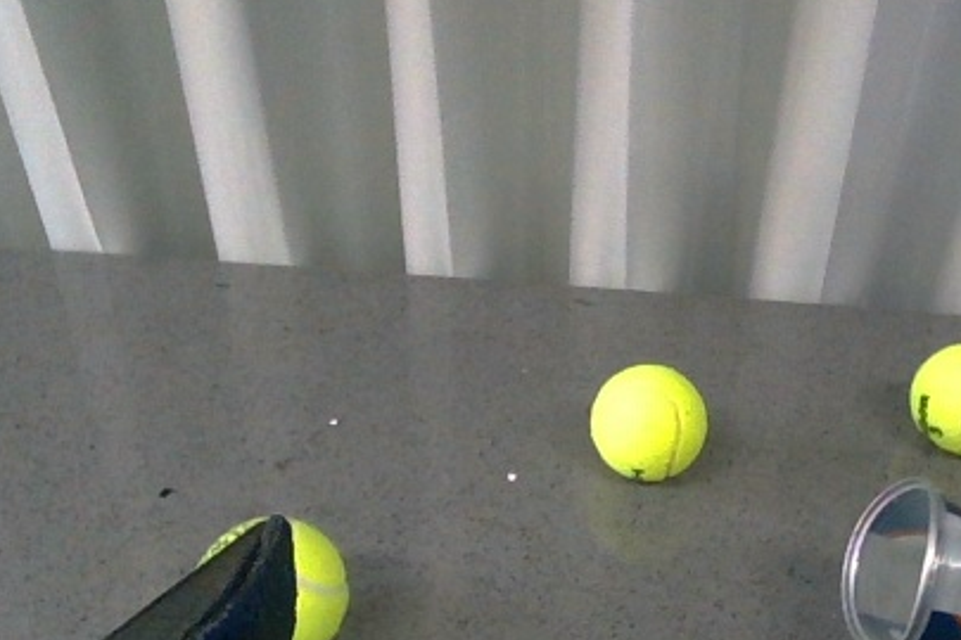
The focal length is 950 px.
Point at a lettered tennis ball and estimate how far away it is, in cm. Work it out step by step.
Position in the image: (648, 423)
Opposite edges: (623, 370), (675, 474)
Size in the image = sqrt((675 - 623)^2 + (474 - 370)^2) = 116 px
Physical size ≈ 6.6 cm
Depth = focal length * physical size / size in the image = 950 * 6.6 / 116 = 54.1 cm
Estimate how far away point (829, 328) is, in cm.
73.6
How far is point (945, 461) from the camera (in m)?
0.595
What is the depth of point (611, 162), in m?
0.707
